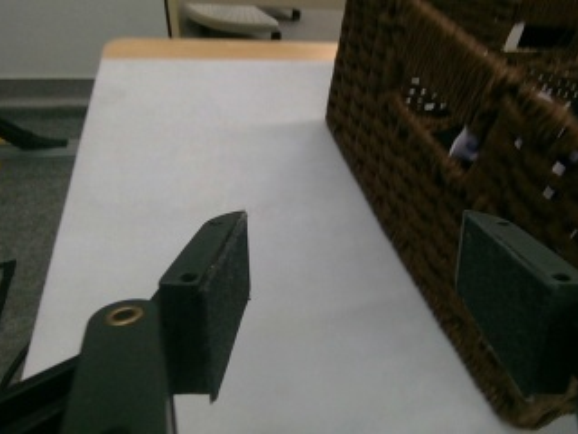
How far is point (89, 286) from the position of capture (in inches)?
8.17

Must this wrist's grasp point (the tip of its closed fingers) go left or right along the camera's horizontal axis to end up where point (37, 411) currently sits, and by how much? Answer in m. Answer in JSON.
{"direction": "left", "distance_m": 0.054}

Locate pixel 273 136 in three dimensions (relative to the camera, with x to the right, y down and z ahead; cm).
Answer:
(-1.2, -6.4, 31.6)

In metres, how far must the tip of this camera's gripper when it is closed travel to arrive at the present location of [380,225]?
0.149

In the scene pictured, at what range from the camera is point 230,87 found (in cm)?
36.5

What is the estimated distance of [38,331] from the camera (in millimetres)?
188

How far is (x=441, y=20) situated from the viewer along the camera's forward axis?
0.178 m

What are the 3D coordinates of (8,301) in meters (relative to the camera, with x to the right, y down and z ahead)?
(-0.607, 0.182, 0.882)

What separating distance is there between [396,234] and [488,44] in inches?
7.89

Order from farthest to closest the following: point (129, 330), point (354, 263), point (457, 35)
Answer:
point (354, 263) → point (457, 35) → point (129, 330)

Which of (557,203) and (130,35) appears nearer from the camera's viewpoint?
(557,203)

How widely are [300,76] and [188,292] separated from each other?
1.181 ft

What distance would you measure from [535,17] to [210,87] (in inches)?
11.17

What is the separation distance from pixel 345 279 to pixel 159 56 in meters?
0.323

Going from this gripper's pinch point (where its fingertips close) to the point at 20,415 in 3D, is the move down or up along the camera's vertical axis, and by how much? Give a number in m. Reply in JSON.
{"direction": "down", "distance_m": 0.022}

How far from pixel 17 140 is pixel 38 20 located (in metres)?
0.388

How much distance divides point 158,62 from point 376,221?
0.900 ft

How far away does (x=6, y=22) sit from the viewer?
124.5 centimetres

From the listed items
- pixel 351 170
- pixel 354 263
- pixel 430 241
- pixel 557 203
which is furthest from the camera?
pixel 351 170

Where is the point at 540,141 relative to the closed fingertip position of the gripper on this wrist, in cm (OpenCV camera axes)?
(7.2, -3.4, 1.9)

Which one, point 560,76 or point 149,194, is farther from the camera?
point 560,76

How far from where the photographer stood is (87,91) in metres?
1.434

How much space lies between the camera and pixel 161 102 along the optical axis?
33.7 centimetres

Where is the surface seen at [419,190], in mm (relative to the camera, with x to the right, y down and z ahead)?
(71, -14, 208)

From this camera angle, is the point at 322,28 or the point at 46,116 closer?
the point at 46,116

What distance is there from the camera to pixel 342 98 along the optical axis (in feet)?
0.964

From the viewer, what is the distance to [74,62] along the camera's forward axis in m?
1.366
